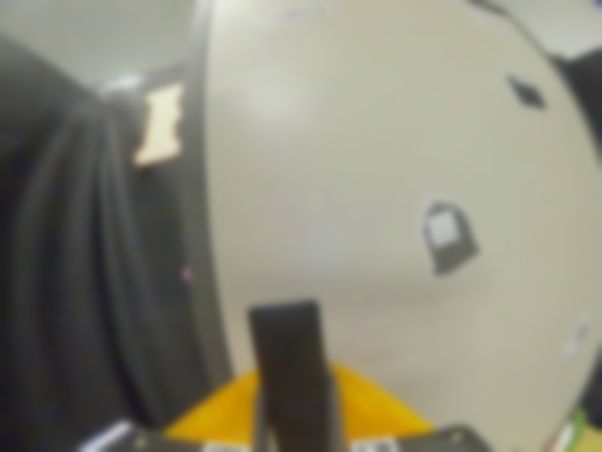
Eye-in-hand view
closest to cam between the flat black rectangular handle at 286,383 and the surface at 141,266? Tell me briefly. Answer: The flat black rectangular handle at 286,383, I think.
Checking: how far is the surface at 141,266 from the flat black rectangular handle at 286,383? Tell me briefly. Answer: My estimate is 66.5 centimeters.
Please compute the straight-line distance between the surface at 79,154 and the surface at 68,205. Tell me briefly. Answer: I'd say 17.9 centimeters.
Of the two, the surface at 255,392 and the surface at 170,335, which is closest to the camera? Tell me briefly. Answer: That's the surface at 255,392.
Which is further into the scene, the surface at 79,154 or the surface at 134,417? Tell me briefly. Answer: The farther one is the surface at 79,154.
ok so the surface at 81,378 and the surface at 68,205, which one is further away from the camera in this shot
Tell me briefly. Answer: The surface at 68,205 is deeper.
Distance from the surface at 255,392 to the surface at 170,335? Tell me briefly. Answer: About 62.9 centimeters.
